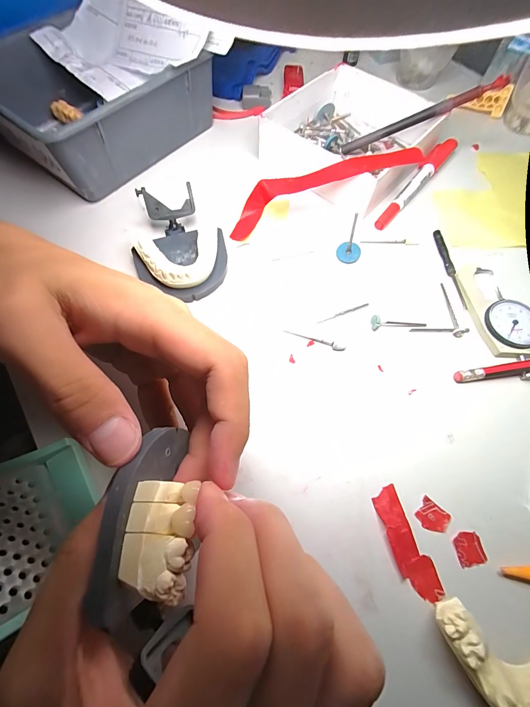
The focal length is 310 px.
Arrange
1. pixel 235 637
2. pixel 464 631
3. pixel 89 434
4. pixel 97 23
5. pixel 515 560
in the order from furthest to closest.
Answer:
pixel 97 23
pixel 515 560
pixel 464 631
pixel 89 434
pixel 235 637

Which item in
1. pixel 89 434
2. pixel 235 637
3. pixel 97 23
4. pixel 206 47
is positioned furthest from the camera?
pixel 97 23

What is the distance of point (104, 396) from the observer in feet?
0.362

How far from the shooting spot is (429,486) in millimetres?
182

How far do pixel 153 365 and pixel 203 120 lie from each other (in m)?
0.289

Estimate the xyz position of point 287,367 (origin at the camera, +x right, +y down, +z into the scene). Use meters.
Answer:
(0.016, 0.010, 0.213)

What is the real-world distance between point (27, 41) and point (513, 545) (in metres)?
0.533

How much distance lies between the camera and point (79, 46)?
0.284 m

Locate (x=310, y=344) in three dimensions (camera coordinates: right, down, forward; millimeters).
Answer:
(33, -6, 220)

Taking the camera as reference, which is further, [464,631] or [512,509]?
[512,509]

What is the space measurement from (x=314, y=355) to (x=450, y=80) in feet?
1.315

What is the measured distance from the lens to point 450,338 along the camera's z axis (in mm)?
223

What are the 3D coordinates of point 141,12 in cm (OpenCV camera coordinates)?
(-10.8, -29.8, 26.6)

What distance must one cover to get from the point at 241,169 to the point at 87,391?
334mm

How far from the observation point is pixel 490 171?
296mm

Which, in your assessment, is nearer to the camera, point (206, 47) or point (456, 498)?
point (456, 498)

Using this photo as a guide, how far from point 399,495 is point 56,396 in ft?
0.597

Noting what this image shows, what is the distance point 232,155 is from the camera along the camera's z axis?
13.30 inches

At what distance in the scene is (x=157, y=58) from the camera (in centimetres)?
26.3

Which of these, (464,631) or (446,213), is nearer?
(464,631)

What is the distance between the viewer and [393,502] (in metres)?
0.177

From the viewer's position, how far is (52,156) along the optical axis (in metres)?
0.238

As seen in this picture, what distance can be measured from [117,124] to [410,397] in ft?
0.988
